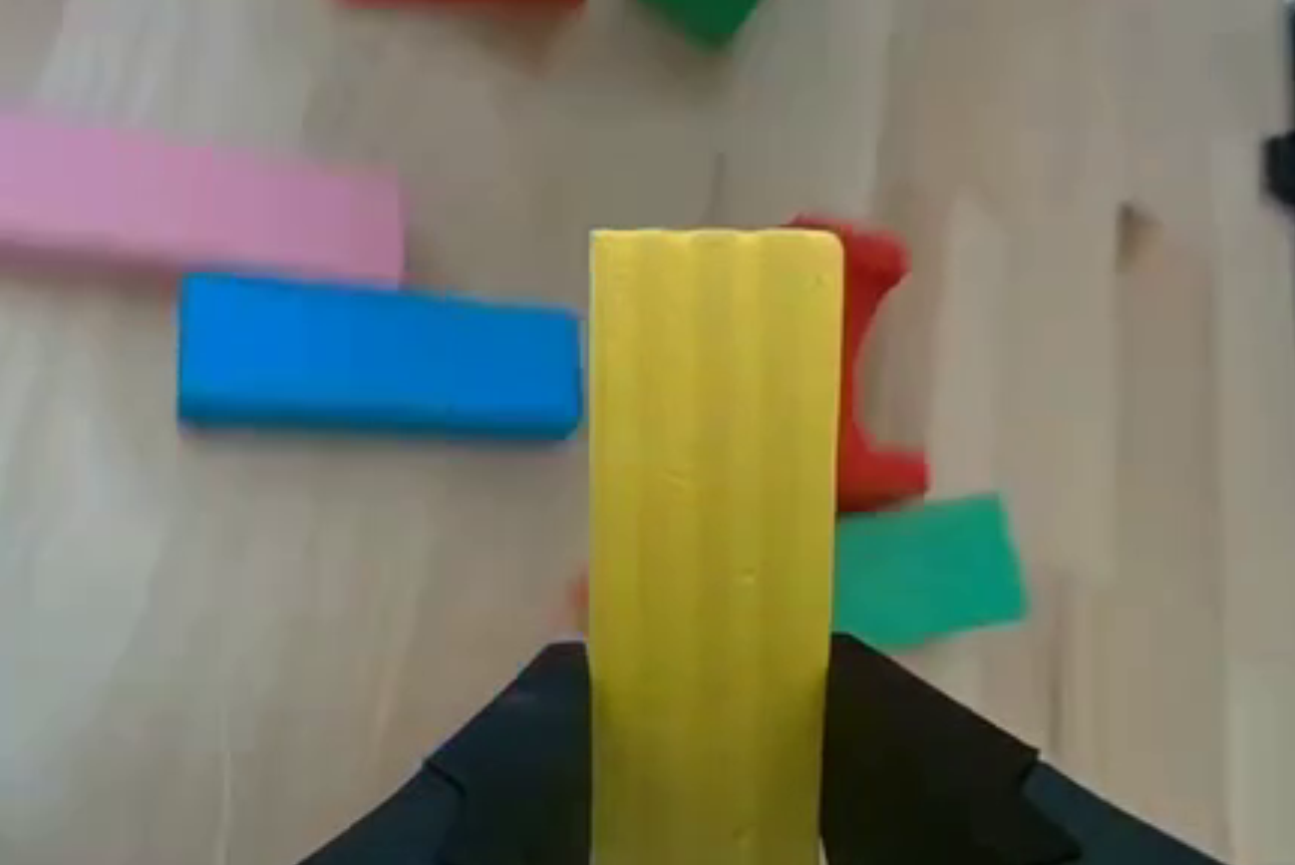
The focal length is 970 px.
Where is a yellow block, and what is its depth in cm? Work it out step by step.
Position in the image: (713, 570)
Endpoints: (586, 585), (832, 590)
Span in pixels = √((832 - 586)² + (590 - 585)²) = 246 px
Actual span ≈ 2.3 cm
Distance = focal length · actual span / span in pixels = 970 · 2.3 / 246 = 9.1 cm
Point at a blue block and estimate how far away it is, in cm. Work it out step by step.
Position in the image: (381, 363)
Endpoints: (378, 431), (384, 287)
Span in pixels = √((384 - 378)² + (431 - 287)²) = 144 px
Actual span ≈ 2.8 cm
Distance = focal length · actual span / span in pixels = 970 · 2.8 / 144 = 18.9 cm
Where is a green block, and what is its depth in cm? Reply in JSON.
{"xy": [928, 570], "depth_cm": 21.5}
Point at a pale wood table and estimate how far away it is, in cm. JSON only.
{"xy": [25, 674], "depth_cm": 15.9}
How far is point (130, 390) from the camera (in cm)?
17.5
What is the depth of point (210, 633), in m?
0.172
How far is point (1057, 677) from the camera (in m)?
0.254
